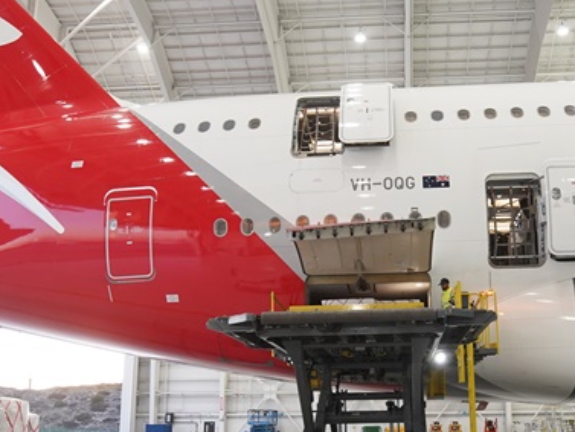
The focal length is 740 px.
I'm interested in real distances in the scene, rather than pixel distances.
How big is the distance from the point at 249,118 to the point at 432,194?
103 inches

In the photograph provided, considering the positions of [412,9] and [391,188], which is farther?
[412,9]

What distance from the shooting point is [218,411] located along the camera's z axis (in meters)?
31.5

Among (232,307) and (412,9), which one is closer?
(232,307)

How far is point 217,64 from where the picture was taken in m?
23.5

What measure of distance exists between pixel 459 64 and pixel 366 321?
61.1 feet

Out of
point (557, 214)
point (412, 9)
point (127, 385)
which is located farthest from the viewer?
point (127, 385)

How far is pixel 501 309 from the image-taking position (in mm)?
8694

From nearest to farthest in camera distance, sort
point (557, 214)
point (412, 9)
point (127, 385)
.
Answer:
point (557, 214) → point (412, 9) → point (127, 385)

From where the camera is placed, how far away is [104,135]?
31.7ft

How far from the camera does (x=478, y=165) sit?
9.16 m

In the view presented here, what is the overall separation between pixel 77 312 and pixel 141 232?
4.22 ft

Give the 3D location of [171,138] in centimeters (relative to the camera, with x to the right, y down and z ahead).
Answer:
(-144, -96, 967)

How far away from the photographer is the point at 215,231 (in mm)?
9042

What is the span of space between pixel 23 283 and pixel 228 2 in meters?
13.8

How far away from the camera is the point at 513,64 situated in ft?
74.6

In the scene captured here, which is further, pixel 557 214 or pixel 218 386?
pixel 218 386

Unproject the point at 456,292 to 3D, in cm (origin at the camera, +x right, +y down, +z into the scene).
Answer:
(169, 76, 723)

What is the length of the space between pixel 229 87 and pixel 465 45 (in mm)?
7580

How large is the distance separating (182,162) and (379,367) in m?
3.63

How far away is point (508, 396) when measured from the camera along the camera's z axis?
9.41 meters

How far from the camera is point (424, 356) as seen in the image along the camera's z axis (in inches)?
253

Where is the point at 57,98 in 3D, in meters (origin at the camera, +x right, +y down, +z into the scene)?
(-3.03, -1.54, 10.31)
